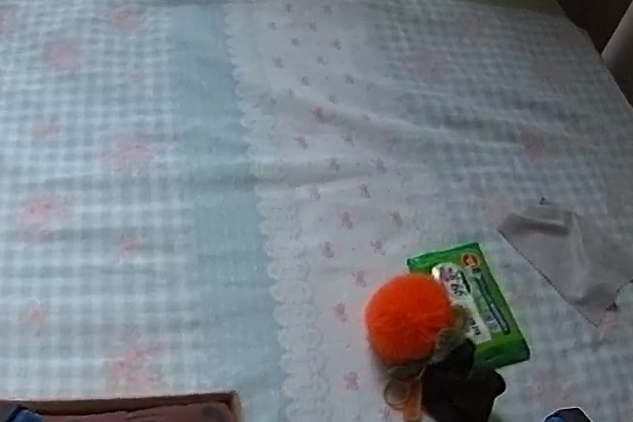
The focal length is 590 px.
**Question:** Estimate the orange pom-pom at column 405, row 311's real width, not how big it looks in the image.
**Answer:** 6.8 centimeters

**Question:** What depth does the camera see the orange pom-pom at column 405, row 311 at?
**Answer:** 43.7 centimeters

